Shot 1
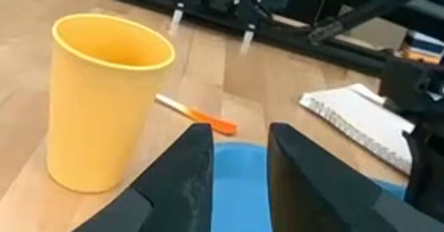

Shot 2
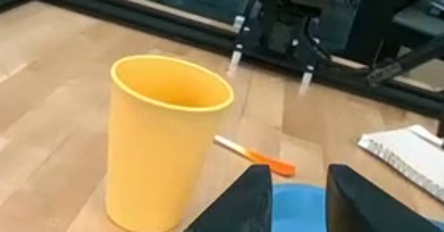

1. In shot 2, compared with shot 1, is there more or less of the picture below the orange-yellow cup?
Less.
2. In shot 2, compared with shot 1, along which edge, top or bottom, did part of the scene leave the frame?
Bottom.
